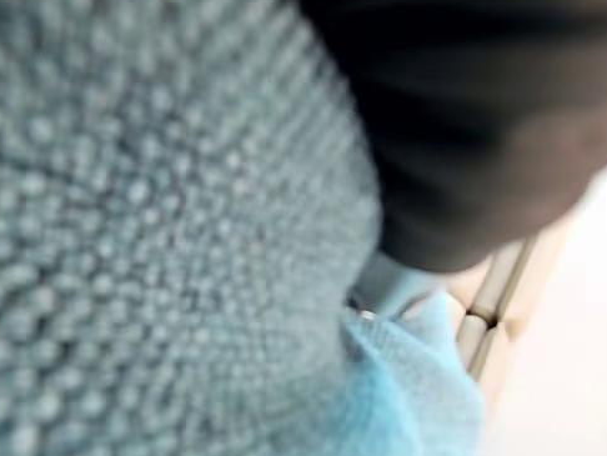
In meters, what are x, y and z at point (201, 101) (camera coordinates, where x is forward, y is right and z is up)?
(0.050, -0.013, 0.016)

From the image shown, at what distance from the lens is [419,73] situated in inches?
2.05

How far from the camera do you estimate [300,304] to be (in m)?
0.07

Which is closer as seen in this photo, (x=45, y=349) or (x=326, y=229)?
(x=45, y=349)

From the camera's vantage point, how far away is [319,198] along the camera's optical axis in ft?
0.21

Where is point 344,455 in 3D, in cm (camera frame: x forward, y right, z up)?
(7.3, 0.8, -4.3)

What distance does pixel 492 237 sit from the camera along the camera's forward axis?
6.5 cm

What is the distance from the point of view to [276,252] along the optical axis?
0.199 ft

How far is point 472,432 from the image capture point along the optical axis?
4.65 inches

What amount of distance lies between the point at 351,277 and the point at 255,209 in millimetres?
28

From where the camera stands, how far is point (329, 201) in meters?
0.07

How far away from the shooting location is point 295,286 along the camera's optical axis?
0.07 metres

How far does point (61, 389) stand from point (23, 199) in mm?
23

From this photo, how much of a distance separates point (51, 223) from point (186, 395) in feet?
0.10

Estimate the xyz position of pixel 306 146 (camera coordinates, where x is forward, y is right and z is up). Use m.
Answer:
(0.059, 0.000, 0.012)

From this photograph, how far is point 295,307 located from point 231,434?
0.88 inches

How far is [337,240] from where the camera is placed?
0.07 meters

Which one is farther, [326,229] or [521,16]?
[326,229]
